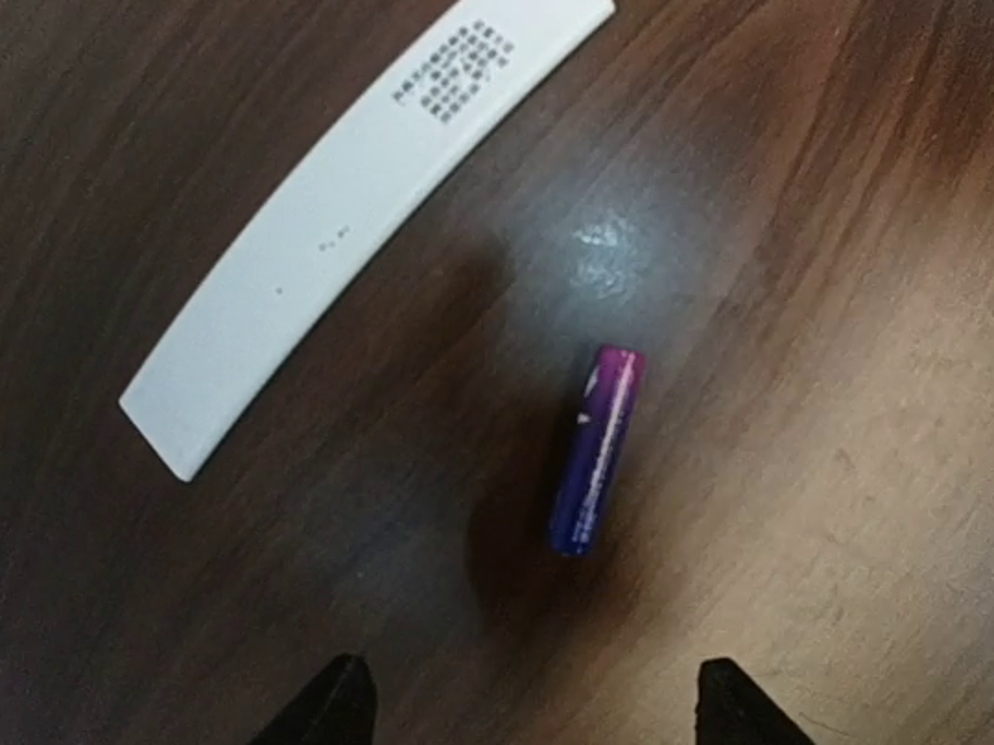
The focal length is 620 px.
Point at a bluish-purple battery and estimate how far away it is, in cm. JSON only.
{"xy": [611, 391], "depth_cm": 12.1}
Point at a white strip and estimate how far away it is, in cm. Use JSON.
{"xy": [533, 10], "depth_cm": 12.5}
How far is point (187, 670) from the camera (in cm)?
13.7
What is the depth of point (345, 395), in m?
0.133
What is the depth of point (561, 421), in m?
0.130
